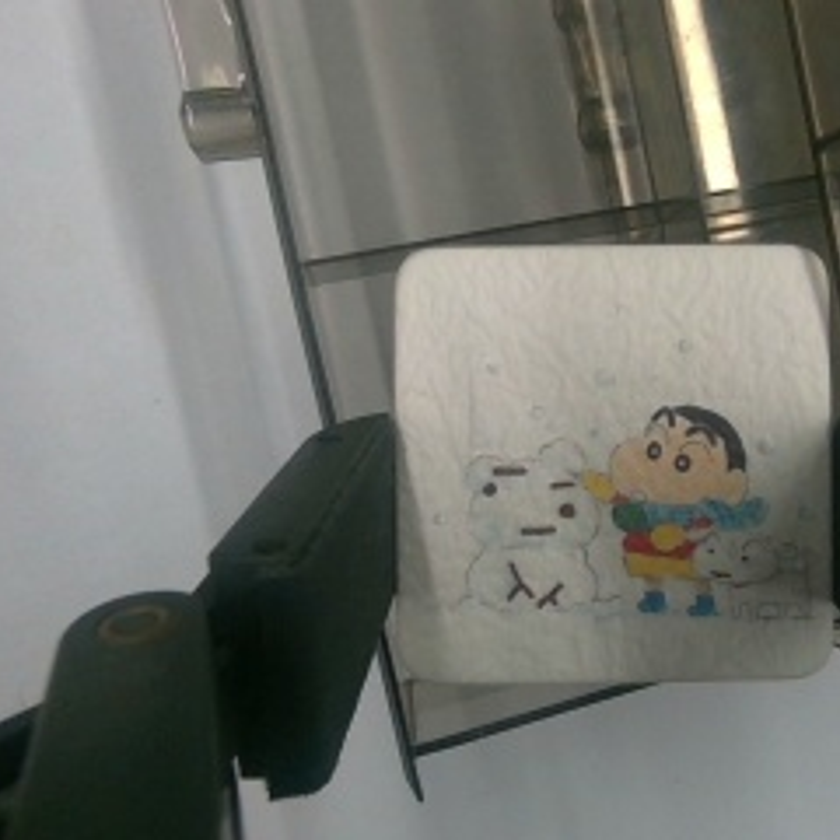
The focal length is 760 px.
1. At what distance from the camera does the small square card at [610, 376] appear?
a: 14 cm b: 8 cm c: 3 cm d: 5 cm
b
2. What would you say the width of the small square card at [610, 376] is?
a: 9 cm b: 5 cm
b
